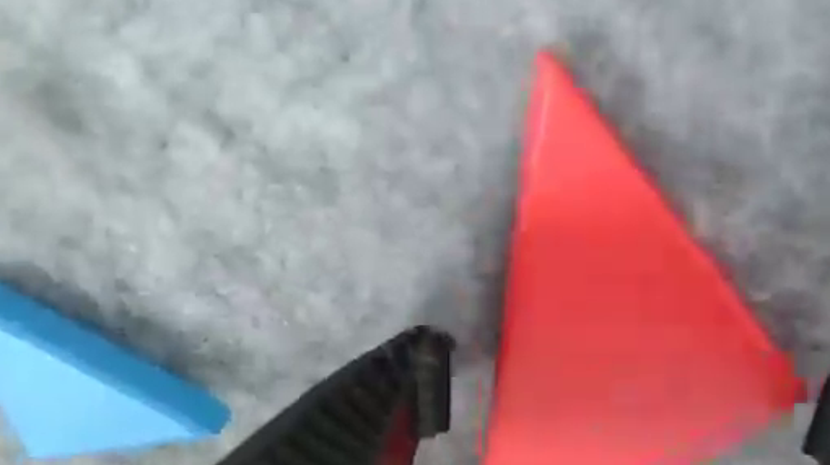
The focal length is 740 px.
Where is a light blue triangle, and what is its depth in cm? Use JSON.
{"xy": [75, 374], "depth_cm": 12.0}
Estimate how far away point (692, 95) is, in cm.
10.1
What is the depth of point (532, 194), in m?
0.10
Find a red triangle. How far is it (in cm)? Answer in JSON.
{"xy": [612, 304], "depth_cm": 11.1}
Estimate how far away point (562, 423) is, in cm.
12.2
